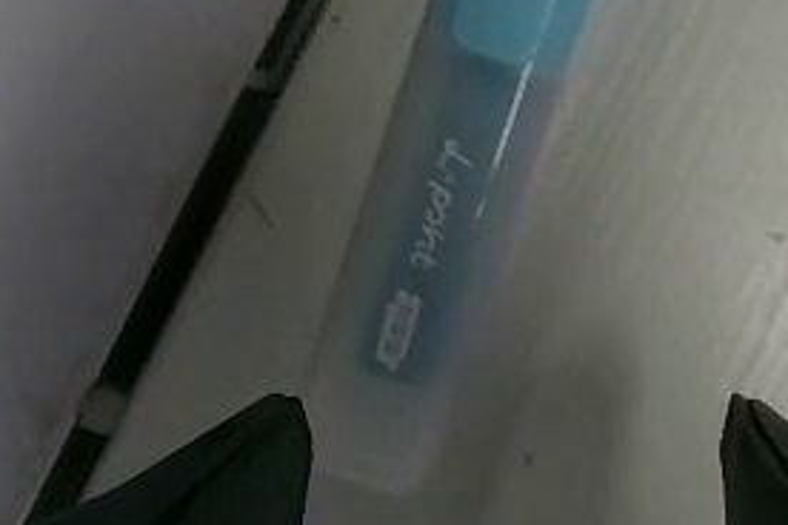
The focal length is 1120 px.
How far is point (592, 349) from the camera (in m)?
0.19
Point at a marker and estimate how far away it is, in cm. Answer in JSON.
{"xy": [489, 115], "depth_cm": 18.0}
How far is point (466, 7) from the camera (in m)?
0.18
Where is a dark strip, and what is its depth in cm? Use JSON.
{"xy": [261, 115], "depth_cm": 19.0}
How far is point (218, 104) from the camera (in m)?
0.19
